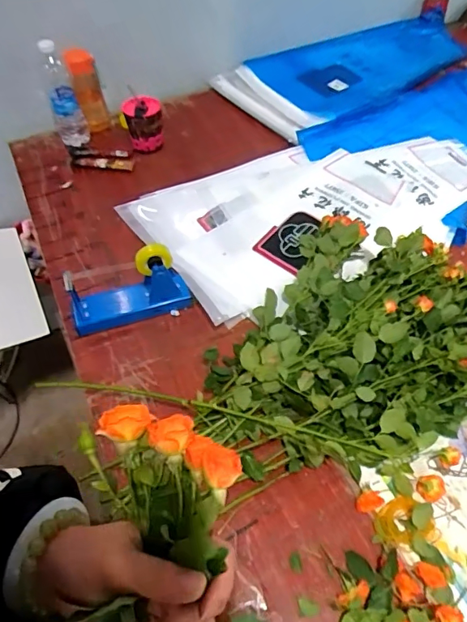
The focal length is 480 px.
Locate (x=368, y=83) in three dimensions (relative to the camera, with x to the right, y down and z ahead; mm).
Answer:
(339, -573, 1216)

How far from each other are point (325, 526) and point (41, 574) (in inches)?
17.25

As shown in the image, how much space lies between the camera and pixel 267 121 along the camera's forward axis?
3.865 feet

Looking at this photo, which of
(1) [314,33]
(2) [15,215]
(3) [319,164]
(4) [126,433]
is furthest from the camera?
(1) [314,33]

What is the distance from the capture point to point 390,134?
3.593 feet

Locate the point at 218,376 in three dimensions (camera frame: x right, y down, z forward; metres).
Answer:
(-0.023, 0.101, 0.749)

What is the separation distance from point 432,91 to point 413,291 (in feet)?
2.35

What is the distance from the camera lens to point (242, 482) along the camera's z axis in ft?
2.20

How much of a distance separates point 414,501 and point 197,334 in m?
0.42

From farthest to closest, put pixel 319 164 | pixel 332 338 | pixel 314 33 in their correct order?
pixel 314 33
pixel 319 164
pixel 332 338

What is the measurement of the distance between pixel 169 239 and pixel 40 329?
42.2 cm

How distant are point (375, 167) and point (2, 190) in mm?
949

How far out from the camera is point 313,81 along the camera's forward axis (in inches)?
49.48

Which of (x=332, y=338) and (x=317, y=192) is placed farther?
(x=317, y=192)

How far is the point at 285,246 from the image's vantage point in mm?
922

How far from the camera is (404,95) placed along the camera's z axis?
3.995 ft

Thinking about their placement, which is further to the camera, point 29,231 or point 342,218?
point 29,231

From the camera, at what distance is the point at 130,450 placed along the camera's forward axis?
296 mm

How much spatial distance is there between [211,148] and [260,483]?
842 mm

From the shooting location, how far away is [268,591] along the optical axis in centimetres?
61.0

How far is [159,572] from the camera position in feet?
0.92

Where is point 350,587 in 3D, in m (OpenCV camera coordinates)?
(0.144, 0.341, 0.598)

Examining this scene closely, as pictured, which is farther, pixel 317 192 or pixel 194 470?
pixel 317 192
